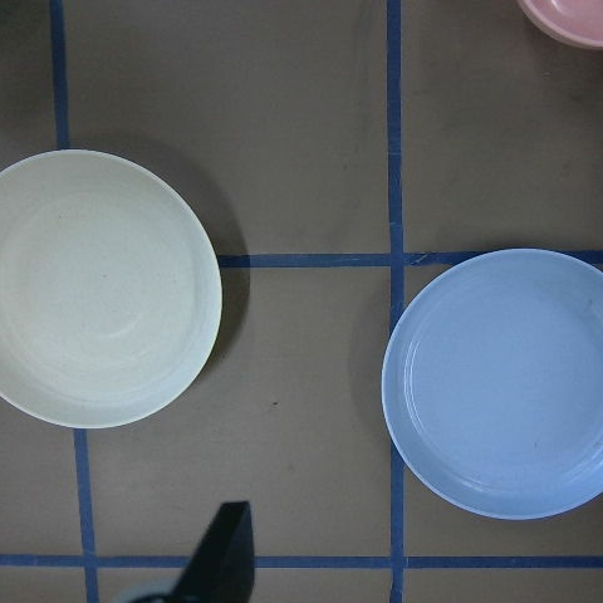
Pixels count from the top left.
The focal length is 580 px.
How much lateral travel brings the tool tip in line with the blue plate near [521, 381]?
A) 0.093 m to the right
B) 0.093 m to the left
A)
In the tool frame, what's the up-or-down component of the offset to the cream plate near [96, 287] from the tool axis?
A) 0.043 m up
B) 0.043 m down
A)
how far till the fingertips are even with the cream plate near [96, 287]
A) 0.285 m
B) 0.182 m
A)
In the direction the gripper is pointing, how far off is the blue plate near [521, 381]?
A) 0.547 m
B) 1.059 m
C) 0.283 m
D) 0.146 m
C)
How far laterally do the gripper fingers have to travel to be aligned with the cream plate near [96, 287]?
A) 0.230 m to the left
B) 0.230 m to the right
A)
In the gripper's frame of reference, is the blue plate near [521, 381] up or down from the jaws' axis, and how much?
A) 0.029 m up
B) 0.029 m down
B)
